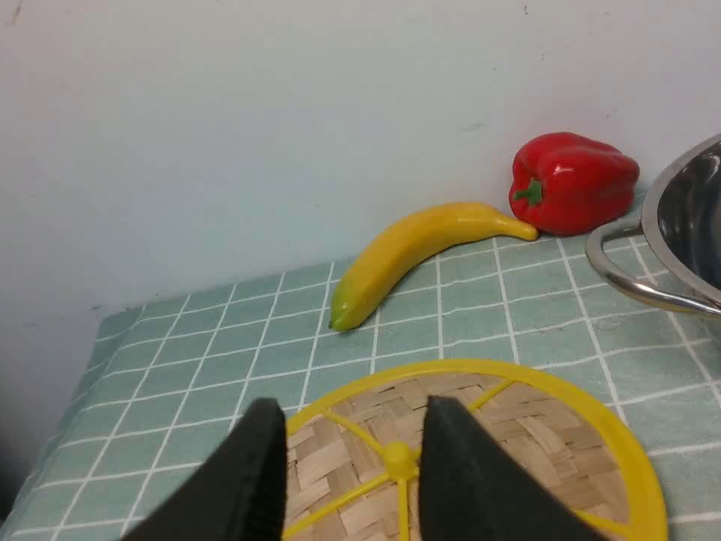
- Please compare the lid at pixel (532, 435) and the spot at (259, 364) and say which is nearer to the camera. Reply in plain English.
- Closer: the lid at pixel (532, 435)
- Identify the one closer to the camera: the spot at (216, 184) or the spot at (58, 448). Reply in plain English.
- Closer: the spot at (58, 448)
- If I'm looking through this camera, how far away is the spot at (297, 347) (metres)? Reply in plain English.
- About 0.495 m.
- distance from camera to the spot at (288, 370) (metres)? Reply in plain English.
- I'd estimate 0.474 m.
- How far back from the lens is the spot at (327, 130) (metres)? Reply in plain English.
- 0.541 m from the camera.
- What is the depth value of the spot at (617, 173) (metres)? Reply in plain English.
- Depth: 0.496 m.
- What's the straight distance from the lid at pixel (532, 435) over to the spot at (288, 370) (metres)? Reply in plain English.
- Estimated: 0.194 m.
